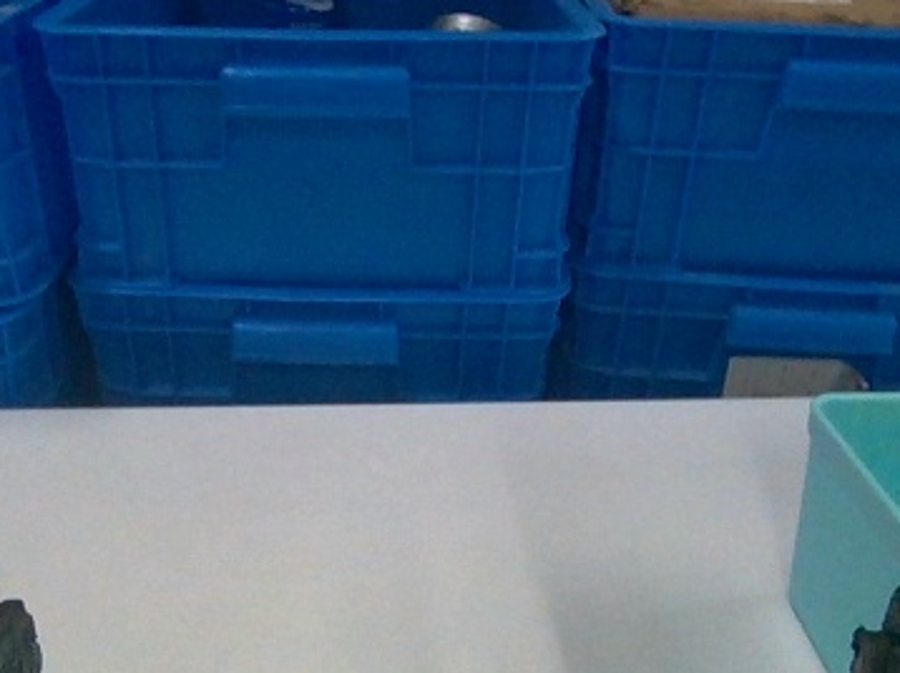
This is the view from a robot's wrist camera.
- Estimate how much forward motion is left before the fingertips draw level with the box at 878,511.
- around 22.1 centimetres
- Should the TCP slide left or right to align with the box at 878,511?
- right
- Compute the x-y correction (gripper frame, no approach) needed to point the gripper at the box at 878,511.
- 17.8 centimetres right, 15.9 centimetres down
